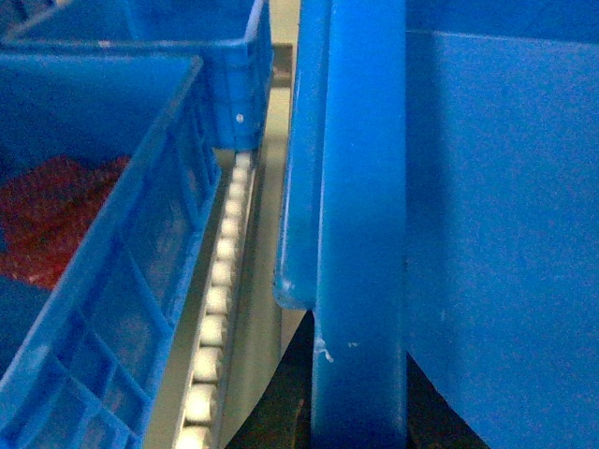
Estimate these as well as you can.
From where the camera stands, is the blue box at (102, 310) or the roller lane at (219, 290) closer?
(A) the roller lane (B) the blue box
(B)
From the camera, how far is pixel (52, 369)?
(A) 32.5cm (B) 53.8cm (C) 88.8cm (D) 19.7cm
(D)
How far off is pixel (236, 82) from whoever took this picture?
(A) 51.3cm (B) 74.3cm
(A)
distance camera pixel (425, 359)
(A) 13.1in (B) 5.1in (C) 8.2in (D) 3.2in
(C)
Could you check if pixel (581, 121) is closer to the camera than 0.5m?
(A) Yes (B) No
(A)
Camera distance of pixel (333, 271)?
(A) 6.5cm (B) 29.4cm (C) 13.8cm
(A)
